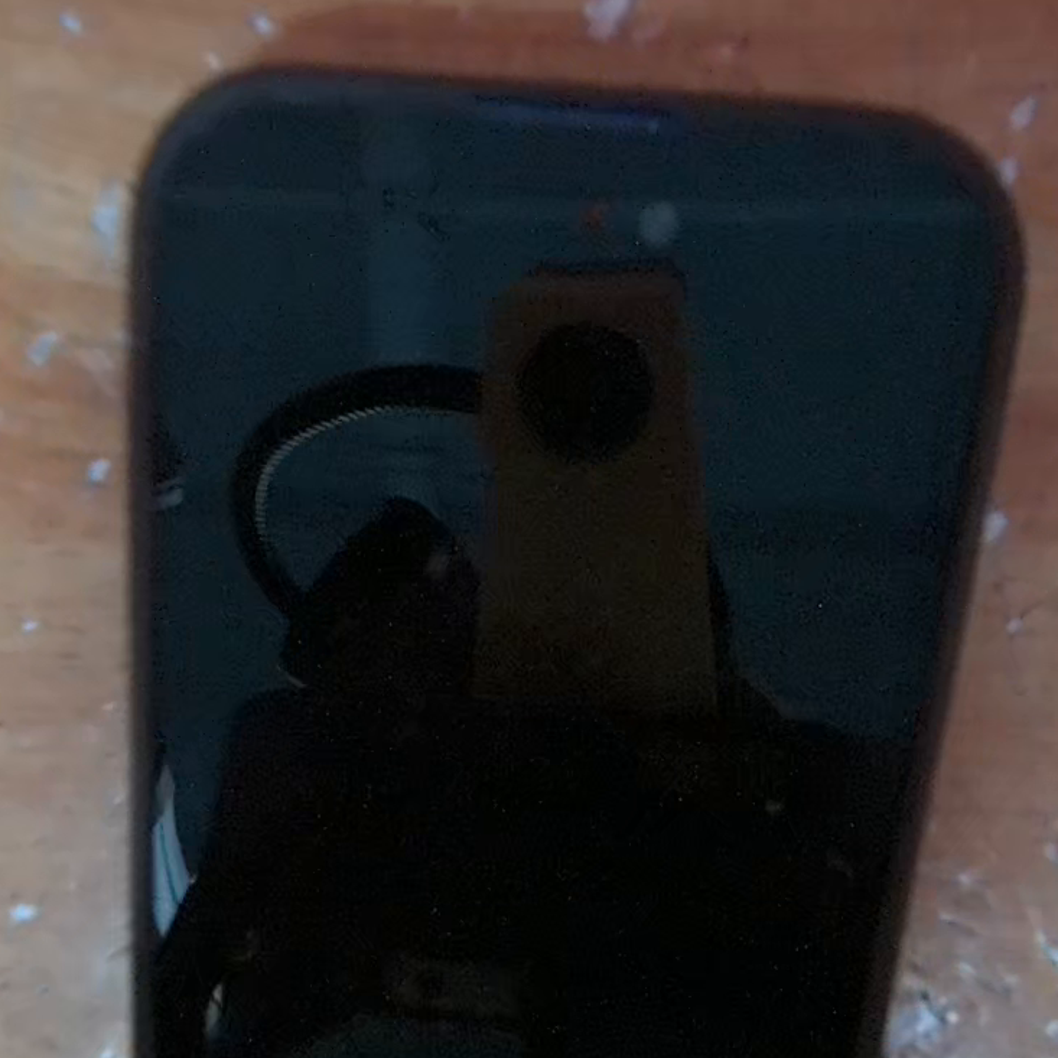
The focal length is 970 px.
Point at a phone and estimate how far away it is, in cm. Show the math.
Pixel: (563, 693)
Endpoints: (131, 791), (914, 842)
Apparent size = √((914 - 131)² + (842 - 791)²) = 785 px
True size ≈ 8.0 cm
Distance from the camera = focal length · true size / apparent size = 970 · 8.0 / 785 = 9.9 cm
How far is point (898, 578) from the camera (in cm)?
9.1
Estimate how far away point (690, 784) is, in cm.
9.5
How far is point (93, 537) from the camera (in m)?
0.100
